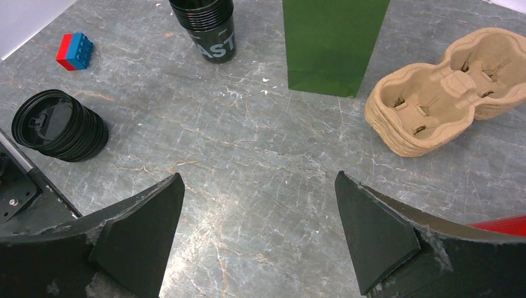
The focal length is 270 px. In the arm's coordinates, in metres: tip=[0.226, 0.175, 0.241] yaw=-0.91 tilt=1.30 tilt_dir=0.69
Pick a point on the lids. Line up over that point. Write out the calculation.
Lids: at (58, 127)
Going straight down, the gripper lands at: (280, 231)
Offset right in the image ~ -0.311 m
Offset up in the image ~ 0.136 m
Image right, in the arm's axes = (cos(yaw), sin(yaw)) = (cos(-0.91), sin(-0.91)) = (0.614, -0.790)
Image up, in the arm's axes = (-sin(yaw), cos(yaw)) = (0.790, 0.614)
Move = offset right * image right + offset up * image up = -0.311 * (0.614, -0.790) + 0.136 * (0.790, 0.614) = (-0.084, 0.329) m
Target = tip + move = (0.226, 0.175) + (-0.084, 0.329) = (0.142, 0.504) m
Distance to move = sqrt((-0.084)**2 + 0.329**2) = 0.340 m
Already lined up (within 0.02 m)? 0.340 >= 0.02, so no
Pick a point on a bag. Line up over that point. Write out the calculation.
Bag: at (331, 43)
Going straight down, the gripper lands at: (280, 231)
Offset right in the image ~ 0.074 m
Offset up in the image ~ 0.208 m
Image right, in the arm's axes = (cos(yaw), sin(yaw)) = (cos(-0.91), sin(-0.91)) = (0.614, -0.790)
Image up, in the arm's axes = (-sin(yaw), cos(yaw)) = (0.790, 0.614)
Move = offset right * image right + offset up * image up = 0.074 * (0.614, -0.790) + 0.208 * (0.790, 0.614) = (0.210, 0.069) m
Target = tip + move = (0.226, 0.175) + (0.210, 0.069) = (0.436, 0.244) m
Distance to move = sqrt(0.210**2 + 0.069**2) = 0.221 m
Already lined up (within 0.02 m)? 0.221 >= 0.02, so no
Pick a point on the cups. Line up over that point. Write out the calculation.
Cups: at (207, 28)
Going straight down, the gripper lands at: (280, 231)
Offset right in the image ~ -0.094 m
Offset up in the image ~ 0.272 m
Image right, in the arm's axes = (cos(yaw), sin(yaw)) = (cos(-0.91), sin(-0.91)) = (0.614, -0.790)
Image up, in the arm's axes = (-sin(yaw), cos(yaw)) = (0.790, 0.614)
Move = offset right * image right + offset up * image up = -0.094 * (0.614, -0.790) + 0.272 * (0.790, 0.614) = (0.157, 0.241) m
Target = tip + move = (0.226, 0.175) + (0.157, 0.241) = (0.383, 0.416) m
Distance to move = sqrt(0.157**2 + 0.241**2) = 0.288 m
Already lined up (within 0.02 m)? 0.288 >= 0.02, so no
